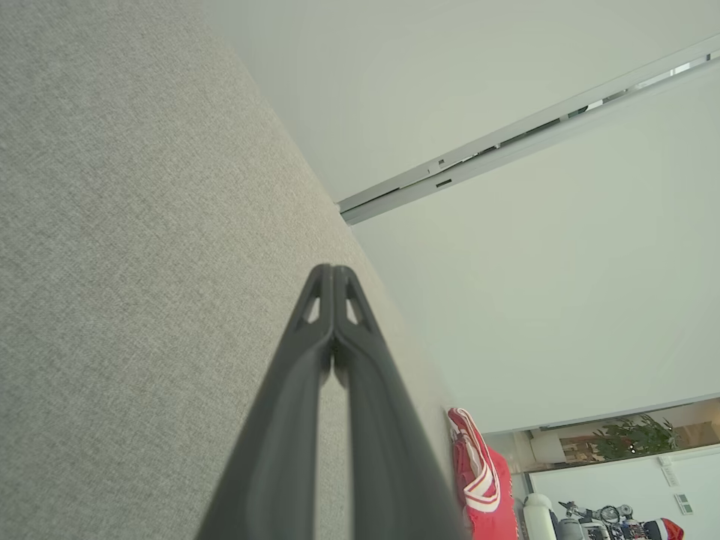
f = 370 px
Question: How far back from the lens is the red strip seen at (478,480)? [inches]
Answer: 20 in

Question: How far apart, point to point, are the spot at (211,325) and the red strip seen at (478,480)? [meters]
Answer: 0.47 m

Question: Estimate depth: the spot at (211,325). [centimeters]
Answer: 22 cm

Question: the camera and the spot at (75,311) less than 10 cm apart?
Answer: Nope

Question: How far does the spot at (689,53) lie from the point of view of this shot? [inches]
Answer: 24 in

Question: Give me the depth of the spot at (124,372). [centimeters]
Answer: 16 cm

